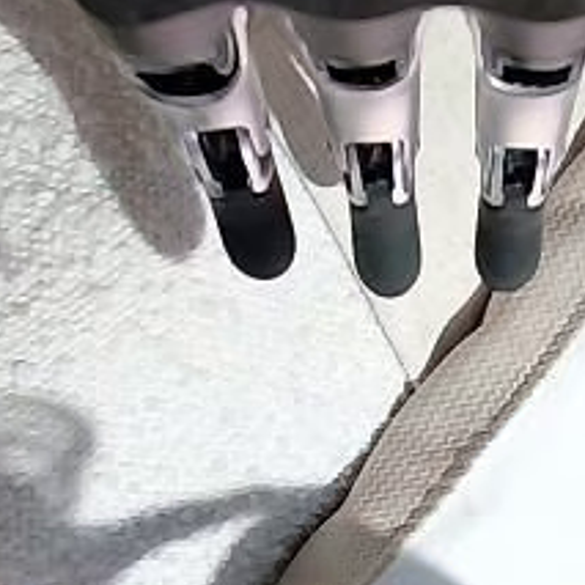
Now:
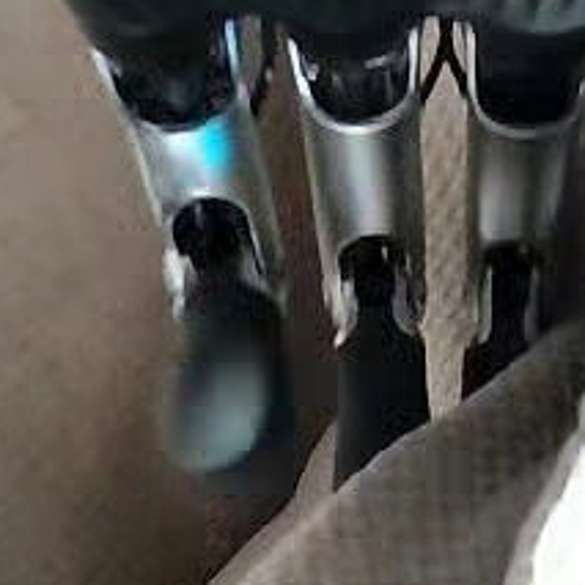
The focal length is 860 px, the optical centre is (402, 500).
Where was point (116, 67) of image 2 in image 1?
on the gripper
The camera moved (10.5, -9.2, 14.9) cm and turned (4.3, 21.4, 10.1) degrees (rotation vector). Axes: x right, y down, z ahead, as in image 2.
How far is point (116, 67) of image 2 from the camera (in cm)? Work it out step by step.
Same point in image 1: it moves with the camera, so can't triangulate
Estimated depth ≈ 10.2 cm
